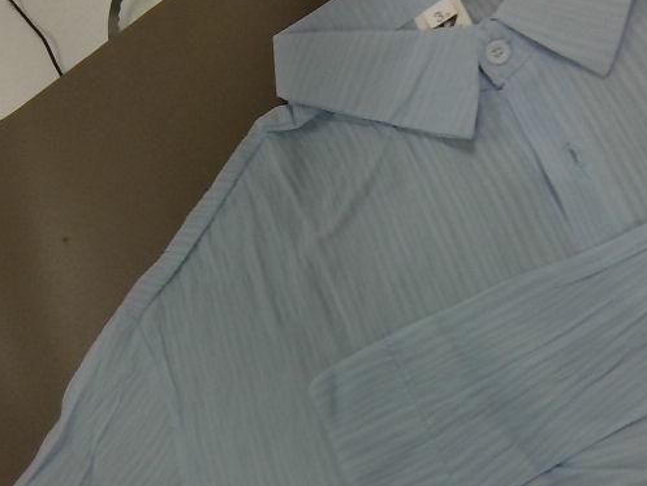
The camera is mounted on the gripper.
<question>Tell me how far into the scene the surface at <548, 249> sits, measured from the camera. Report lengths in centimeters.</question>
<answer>about 27.8 centimeters</answer>
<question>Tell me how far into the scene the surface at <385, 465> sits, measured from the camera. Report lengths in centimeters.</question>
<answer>about 28.9 centimeters</answer>
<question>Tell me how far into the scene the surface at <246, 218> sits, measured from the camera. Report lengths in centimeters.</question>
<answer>about 35.3 centimeters</answer>
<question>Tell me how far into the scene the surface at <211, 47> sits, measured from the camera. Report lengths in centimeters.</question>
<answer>about 38.6 centimeters</answer>
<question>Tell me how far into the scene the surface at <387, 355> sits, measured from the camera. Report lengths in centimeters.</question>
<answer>about 30.1 centimeters</answer>
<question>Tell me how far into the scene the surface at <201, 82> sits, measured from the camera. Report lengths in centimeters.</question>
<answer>about 38.5 centimeters</answer>
